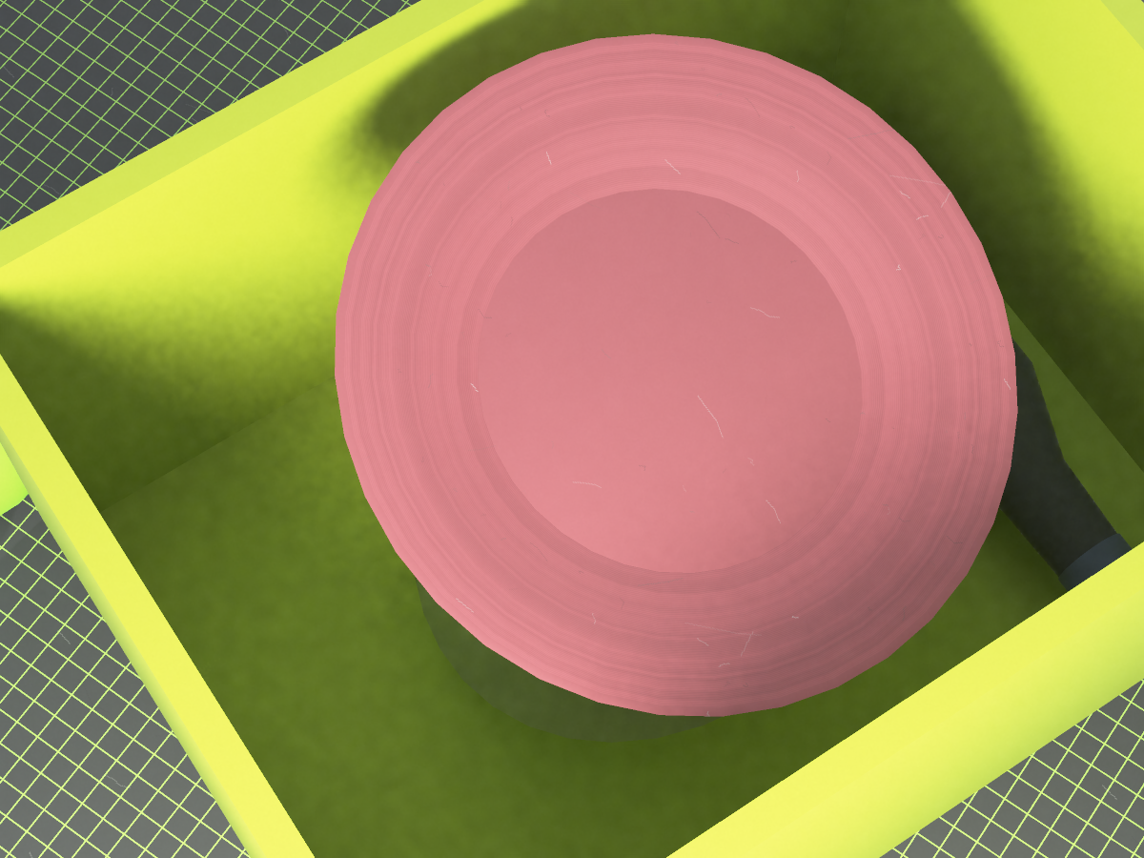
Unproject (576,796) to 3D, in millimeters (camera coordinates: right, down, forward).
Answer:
(2, 143, 922)

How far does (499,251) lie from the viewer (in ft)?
2.623

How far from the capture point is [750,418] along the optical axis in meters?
0.807

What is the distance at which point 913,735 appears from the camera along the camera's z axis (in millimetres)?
710

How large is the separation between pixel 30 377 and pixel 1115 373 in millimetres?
425

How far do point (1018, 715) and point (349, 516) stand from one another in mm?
296

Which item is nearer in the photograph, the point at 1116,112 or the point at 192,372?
the point at 1116,112

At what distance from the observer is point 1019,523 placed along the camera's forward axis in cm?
93.4

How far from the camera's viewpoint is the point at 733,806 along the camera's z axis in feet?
3.023

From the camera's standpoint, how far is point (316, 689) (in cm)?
93.7

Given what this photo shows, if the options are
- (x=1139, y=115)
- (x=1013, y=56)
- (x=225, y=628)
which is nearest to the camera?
(x=1139, y=115)

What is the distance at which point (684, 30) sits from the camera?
916 mm

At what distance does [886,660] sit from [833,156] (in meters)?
0.225

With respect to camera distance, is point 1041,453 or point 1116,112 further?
point 1041,453

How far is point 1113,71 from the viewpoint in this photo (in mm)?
828

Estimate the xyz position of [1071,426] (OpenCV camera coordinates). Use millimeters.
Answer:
(207, -1, 985)

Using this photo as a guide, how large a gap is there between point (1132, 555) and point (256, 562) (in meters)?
0.375

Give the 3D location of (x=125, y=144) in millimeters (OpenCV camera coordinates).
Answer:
(-195, -124, 1033)

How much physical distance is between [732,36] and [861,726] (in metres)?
0.279

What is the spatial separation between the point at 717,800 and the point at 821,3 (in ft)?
1.067

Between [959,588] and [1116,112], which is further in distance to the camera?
[959,588]

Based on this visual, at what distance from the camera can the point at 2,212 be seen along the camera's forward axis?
102.0cm

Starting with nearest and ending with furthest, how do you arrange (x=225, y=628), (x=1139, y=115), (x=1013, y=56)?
1. (x=1139, y=115)
2. (x=1013, y=56)
3. (x=225, y=628)
